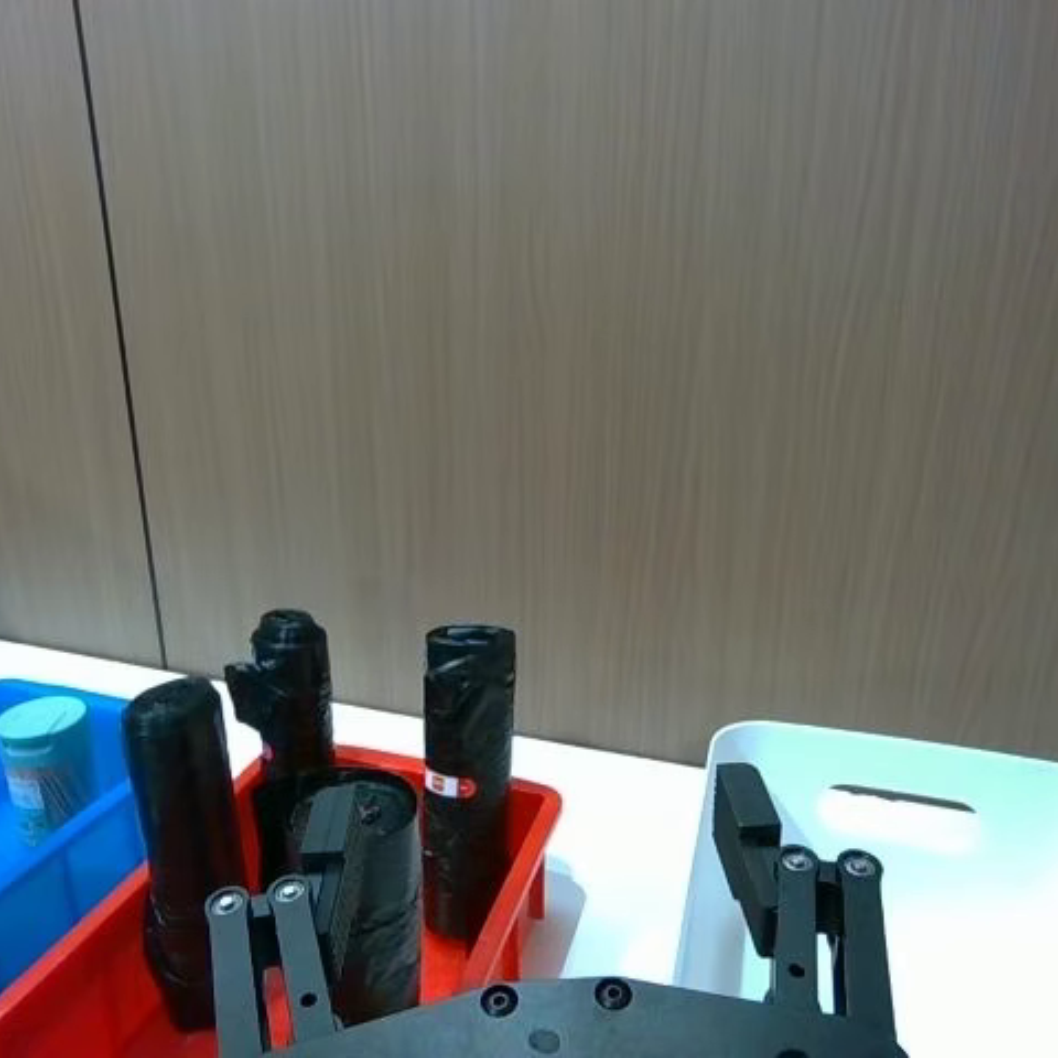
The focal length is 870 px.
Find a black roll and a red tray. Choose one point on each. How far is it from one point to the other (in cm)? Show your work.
Black roll: pixel (470, 660), depth ≈ 41.7 cm
Red tray: pixel (84, 1001), depth ≈ 36.1 cm
Gap across the image ≈ 20.9 cm
Depth gap = 41.7 - 36.1 = 5.6 cm
Distance = √(gap across the image² + depth gap²) = √(20.9² + 5.6²) = 21.6 cm
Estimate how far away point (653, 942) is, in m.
0.46
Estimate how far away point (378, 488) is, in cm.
63.3
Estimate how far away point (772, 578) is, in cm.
56.3
